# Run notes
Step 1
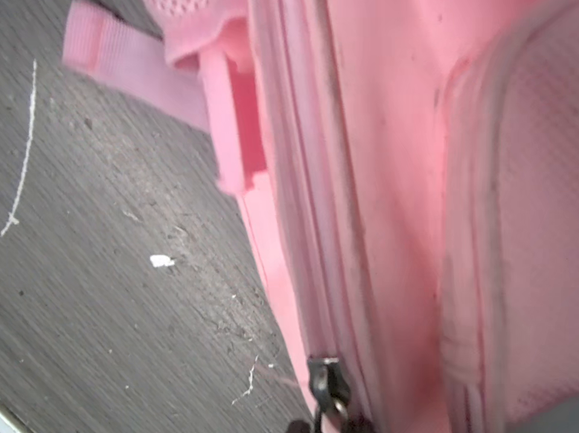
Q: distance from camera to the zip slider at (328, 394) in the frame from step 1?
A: 8.8 cm
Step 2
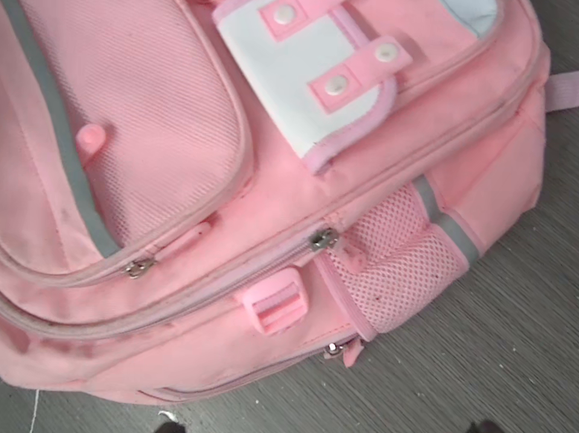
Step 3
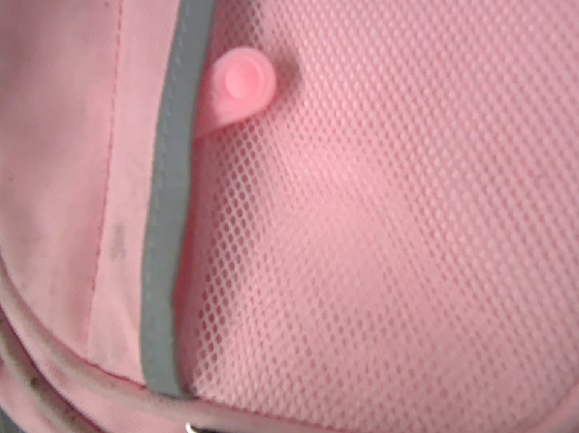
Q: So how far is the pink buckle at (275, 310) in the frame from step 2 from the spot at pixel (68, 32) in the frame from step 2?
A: 19.8 cm
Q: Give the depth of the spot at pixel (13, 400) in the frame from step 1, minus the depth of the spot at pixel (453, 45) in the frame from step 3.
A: 16.5 cm
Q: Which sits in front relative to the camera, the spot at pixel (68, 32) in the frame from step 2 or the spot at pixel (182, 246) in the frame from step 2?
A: the spot at pixel (182, 246) in the frame from step 2
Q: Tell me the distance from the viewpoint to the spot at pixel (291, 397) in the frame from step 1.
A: 23.2 cm
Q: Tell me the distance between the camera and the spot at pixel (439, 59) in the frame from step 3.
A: 7.1 cm
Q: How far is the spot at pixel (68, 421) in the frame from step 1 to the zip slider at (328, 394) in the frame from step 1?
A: 21.0 cm
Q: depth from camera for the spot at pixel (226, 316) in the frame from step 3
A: 9.0 cm
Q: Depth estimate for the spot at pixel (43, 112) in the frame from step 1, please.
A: 19.1 cm
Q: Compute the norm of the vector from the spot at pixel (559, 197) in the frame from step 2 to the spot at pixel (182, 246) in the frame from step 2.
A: 26.0 cm
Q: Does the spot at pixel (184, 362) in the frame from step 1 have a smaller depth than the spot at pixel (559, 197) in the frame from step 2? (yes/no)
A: yes
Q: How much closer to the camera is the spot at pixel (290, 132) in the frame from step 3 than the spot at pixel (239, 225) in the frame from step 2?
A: 13.8 cm
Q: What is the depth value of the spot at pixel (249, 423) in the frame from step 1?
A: 23.7 cm
